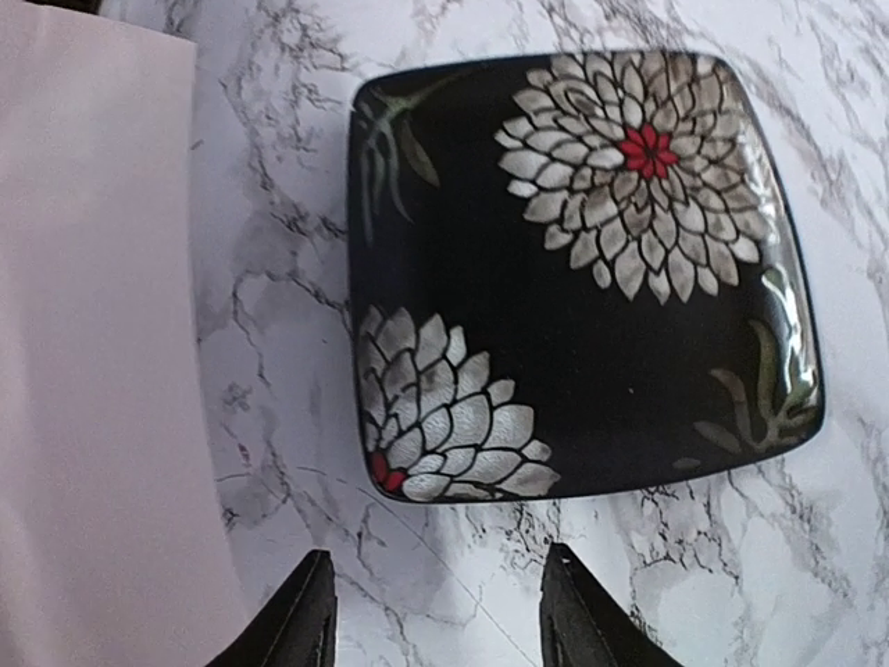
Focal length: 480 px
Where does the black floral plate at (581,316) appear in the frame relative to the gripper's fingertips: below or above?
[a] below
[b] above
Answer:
b
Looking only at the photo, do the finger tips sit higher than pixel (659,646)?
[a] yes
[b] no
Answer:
a
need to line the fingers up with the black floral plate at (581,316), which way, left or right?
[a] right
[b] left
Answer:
a
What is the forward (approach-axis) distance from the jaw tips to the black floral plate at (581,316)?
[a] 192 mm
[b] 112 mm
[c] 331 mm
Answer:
b
